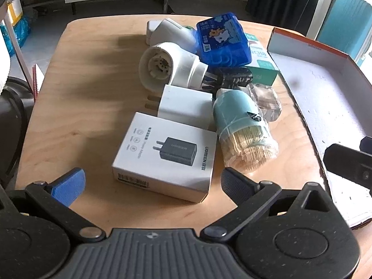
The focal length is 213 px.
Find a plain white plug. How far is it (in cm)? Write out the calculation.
Pixel: (184, 105)
Edges: (161, 99), (212, 112)
Size in the image = sqrt((212 - 161)^2 + (112 - 99)^2) = 53 px
Real size ≈ 4.9 cm
Distance = focal length * real size / size in the image = 213 * 4.9 / 53 = 19.7 cm
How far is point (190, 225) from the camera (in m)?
0.147
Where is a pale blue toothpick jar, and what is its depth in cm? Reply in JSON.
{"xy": [237, 126], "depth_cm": 16.3}
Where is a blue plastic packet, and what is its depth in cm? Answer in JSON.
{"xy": [223, 41], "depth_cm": 22.2}
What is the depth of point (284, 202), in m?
0.082
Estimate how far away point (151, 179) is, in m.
0.149
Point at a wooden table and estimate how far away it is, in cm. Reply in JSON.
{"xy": [86, 109], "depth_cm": 21.9}
